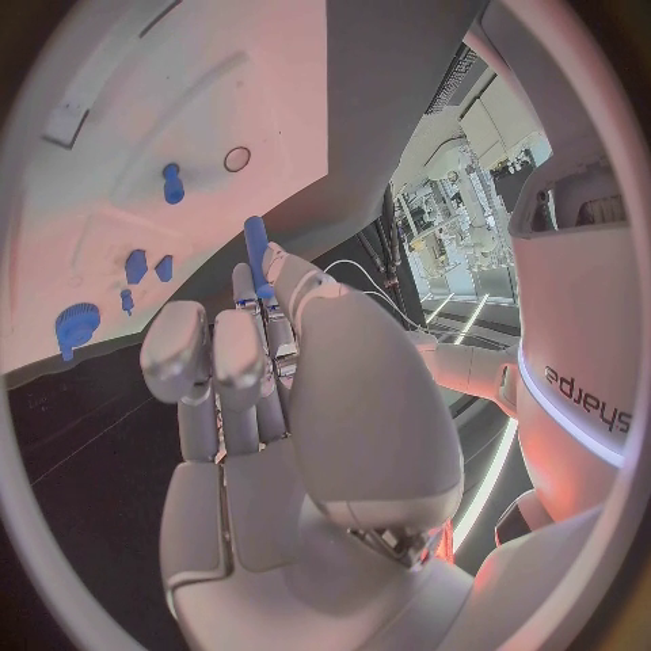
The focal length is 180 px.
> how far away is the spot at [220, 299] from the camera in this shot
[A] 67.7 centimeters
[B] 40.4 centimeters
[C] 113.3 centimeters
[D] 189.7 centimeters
[B] 40.4 centimeters
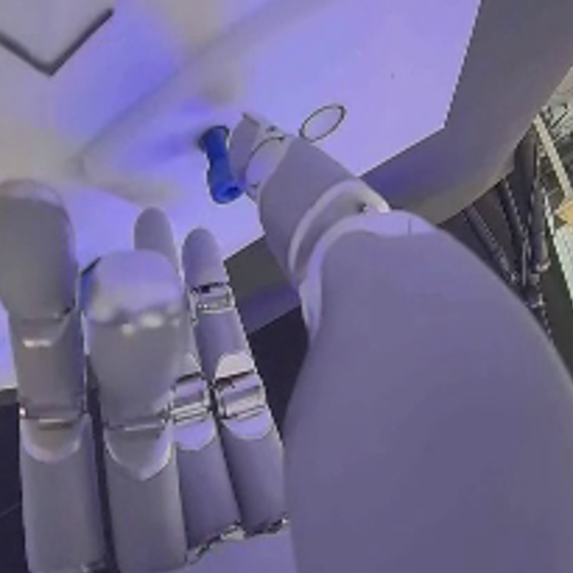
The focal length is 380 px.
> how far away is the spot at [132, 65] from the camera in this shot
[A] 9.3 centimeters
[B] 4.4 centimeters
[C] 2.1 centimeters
[A] 9.3 centimeters
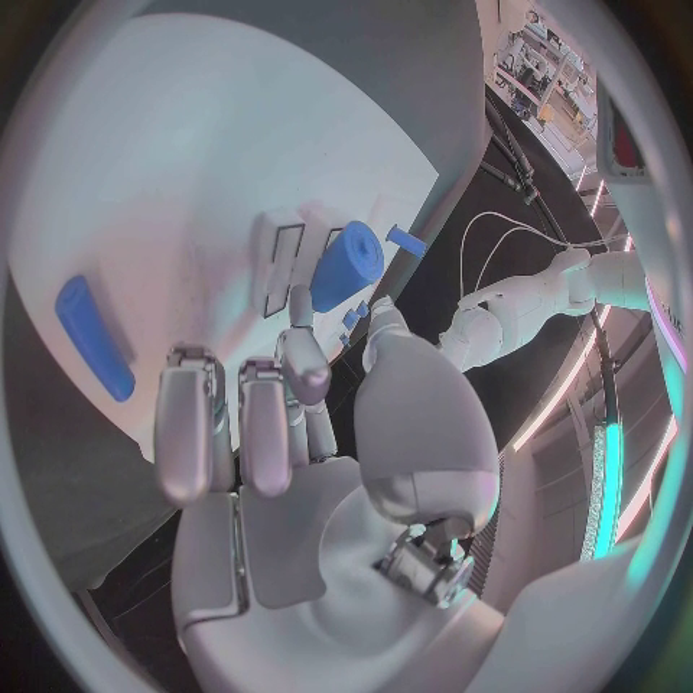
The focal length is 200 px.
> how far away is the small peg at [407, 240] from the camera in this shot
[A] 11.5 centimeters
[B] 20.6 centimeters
[B] 20.6 centimeters
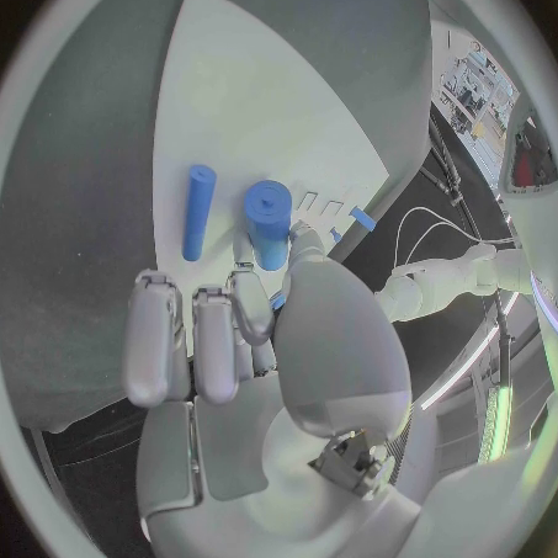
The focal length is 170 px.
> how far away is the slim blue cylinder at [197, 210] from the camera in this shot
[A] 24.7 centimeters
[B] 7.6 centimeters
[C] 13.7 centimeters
[B] 7.6 centimeters
